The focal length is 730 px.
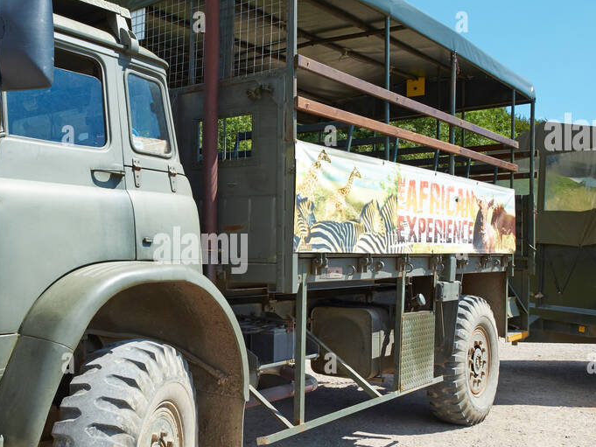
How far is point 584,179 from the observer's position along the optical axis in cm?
1015

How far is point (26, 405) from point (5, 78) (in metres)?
1.30

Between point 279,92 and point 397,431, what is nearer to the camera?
point 279,92

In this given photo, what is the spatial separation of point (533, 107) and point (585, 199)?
174 centimetres

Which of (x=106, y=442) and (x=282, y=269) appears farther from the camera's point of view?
(x=282, y=269)

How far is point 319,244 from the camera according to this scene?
4806 mm

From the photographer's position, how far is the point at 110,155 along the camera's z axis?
3670 millimetres

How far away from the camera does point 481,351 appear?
766 centimetres

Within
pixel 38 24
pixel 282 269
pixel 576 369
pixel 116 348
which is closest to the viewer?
pixel 38 24

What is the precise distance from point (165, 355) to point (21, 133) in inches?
49.7

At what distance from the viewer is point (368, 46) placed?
7421mm

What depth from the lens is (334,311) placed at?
19.7 ft

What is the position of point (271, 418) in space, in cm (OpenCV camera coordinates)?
(-25, 187, 691)

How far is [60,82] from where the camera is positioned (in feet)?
11.5

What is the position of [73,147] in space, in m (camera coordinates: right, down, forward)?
(-1.08, -0.37, 3.47)

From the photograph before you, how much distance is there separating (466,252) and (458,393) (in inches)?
53.0

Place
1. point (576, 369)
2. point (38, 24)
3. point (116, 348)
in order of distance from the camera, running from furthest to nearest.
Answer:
point (576, 369)
point (116, 348)
point (38, 24)

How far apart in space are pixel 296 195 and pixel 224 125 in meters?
0.85

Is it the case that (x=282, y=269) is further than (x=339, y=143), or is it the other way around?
(x=339, y=143)

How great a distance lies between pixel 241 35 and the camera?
242 inches

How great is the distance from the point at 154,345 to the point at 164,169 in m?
1.07

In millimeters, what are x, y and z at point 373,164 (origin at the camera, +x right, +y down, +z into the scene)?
(527, -421, 5463)

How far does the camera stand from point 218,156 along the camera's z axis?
192 inches
